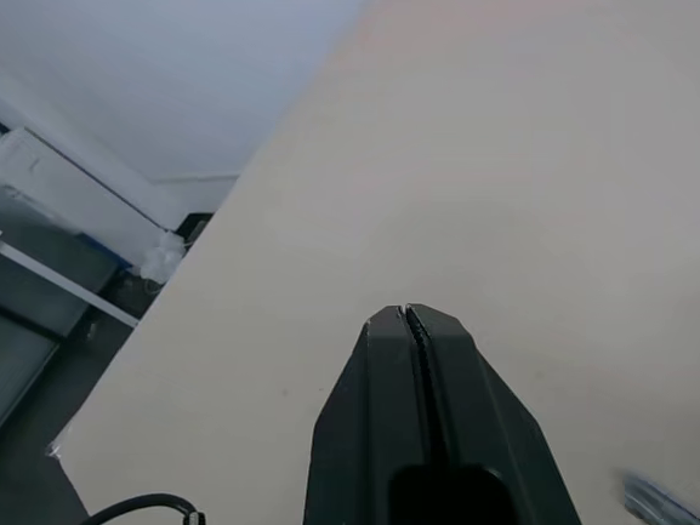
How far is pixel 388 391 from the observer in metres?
0.067

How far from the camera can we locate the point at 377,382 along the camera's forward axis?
0.223 feet

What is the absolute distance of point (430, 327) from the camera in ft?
0.260

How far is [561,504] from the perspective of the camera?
0.189 ft

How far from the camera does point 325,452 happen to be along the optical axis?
0.204ft

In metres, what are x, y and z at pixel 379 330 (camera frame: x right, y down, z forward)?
(0.005, 0.012, 0.081)

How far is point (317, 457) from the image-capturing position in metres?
0.063

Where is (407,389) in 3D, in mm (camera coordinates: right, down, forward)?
(8, 18, 67)

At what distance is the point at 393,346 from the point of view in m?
0.076

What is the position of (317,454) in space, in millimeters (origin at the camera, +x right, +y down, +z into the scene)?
(-4, 25, 63)

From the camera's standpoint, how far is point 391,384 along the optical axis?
0.068 metres

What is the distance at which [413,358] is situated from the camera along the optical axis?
74 millimetres
